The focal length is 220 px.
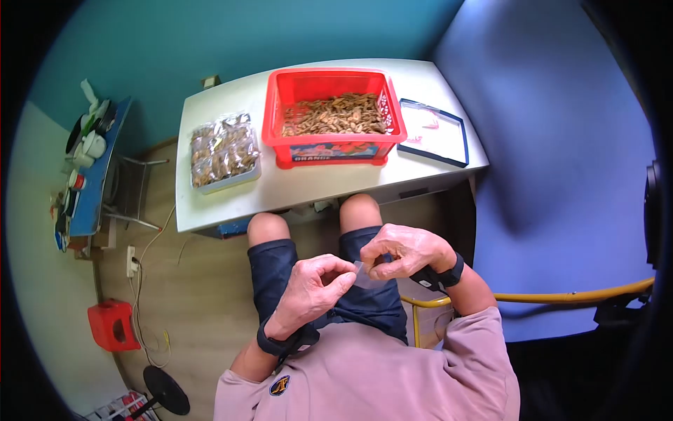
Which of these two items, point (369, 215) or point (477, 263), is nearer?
point (369, 215)

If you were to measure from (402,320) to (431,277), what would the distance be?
8.06 inches

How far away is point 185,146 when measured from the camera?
0.494 m

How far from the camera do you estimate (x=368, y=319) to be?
444 millimetres

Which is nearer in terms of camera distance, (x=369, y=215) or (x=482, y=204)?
(x=369, y=215)

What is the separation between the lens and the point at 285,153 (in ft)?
1.571

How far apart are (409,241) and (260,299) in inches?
14.35

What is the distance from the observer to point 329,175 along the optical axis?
50.2 centimetres

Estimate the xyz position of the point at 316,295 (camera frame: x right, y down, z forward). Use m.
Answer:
(-0.021, 0.102, 0.255)

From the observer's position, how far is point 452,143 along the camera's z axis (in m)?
0.540

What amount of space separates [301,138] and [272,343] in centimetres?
37.2

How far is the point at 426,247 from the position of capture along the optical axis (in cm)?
26.8

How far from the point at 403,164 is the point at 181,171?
0.611 meters

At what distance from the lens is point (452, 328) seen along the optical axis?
0.296 m

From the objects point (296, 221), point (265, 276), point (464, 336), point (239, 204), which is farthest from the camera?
point (296, 221)

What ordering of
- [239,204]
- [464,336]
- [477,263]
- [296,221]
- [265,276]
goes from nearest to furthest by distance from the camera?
1. [464,336]
2. [265,276]
3. [239,204]
4. [477,263]
5. [296,221]

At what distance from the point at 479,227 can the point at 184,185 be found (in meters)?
0.888

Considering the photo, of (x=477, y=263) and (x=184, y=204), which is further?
(x=477, y=263)

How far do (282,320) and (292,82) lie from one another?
503 millimetres

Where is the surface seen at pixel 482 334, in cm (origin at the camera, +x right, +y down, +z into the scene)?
(23.2, 18.6, 23.4)

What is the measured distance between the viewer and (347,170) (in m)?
0.510

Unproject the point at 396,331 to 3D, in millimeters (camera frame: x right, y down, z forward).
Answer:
(145, 269, 424)

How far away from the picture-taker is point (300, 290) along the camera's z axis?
10.31 inches
